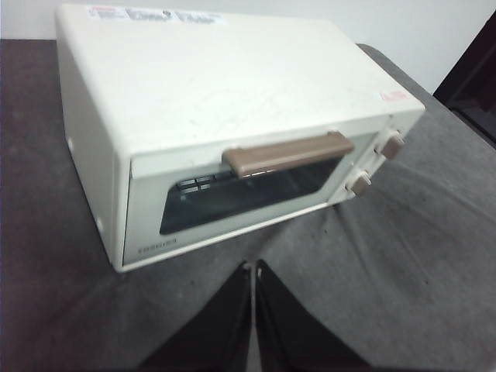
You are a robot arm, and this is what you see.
Operator: Along the gripper's pointing direction, would the oven at 232,101 lie beyond a 50 centimeters advance? Return a boolean.
Robot: False
Operator: From the wrist cam's point of view, where is the oven at 232,101 relative to the gripper's aim, horizontally and vertically? A rough figure will do.
Robot: 2 centimeters left; 3 centimeters up.
